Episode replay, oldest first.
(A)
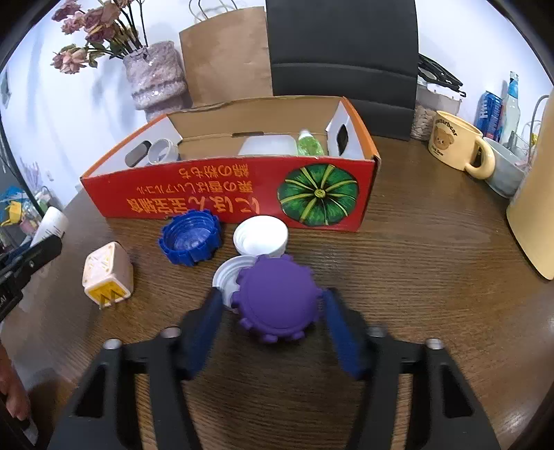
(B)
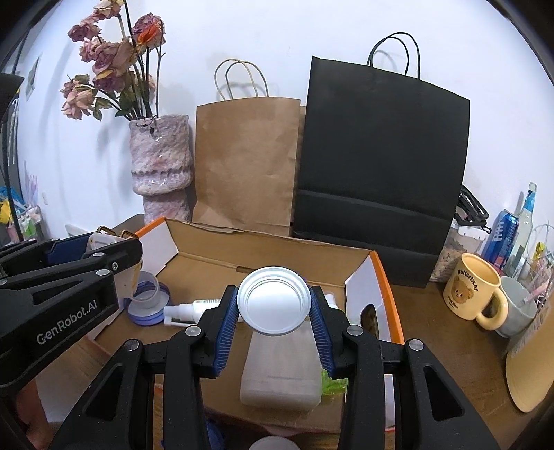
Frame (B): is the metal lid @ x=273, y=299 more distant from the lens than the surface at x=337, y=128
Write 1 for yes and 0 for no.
0
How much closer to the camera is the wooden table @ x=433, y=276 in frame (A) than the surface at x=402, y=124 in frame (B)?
8.4 cm.
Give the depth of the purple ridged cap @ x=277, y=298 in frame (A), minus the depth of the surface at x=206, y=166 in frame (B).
-25.6 cm.
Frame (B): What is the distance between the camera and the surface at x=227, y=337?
8.1 cm.
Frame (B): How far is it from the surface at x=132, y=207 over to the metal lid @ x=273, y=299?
59.7 cm.
